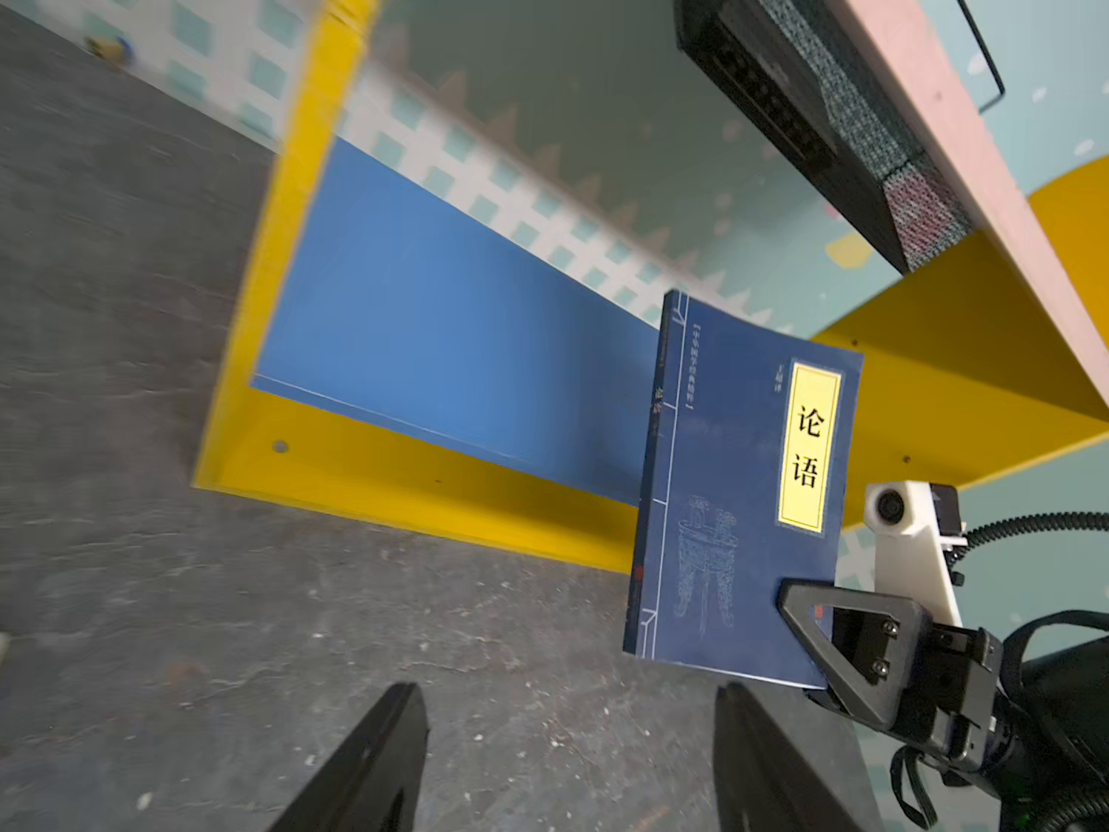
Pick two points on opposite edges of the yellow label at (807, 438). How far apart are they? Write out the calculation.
Physical span ~ 9.2 cm
Opposite edges: (798, 526), (816, 368)
Apparent span = sqrt((816 - 798)**2 + (526 - 368)**2) = 159 px
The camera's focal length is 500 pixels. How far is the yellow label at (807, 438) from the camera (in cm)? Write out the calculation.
Depth = focal length * physical span / apparent span = 500 * 9.2 / 159 = 28.9 cm
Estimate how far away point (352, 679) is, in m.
0.34
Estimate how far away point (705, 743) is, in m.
0.51
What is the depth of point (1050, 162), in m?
0.62
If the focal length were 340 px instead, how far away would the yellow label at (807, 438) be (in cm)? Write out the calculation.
Depth = focal length * physical span / apparent span = 340 * 9.2 / 159 = 19.7 cm
